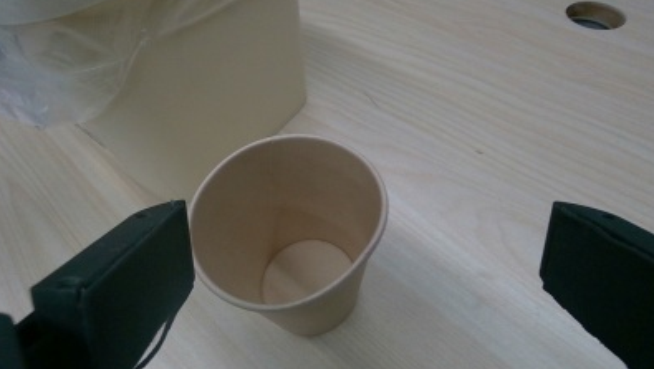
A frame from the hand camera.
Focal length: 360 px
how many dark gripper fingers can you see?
There are two gripper fingers in view.
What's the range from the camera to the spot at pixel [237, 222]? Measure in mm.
approx. 167 millimetres
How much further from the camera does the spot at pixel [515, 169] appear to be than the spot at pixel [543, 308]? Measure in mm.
approx. 52 millimetres
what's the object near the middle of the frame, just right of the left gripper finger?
an empty paper cup
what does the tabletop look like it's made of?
light wood or wood laminate
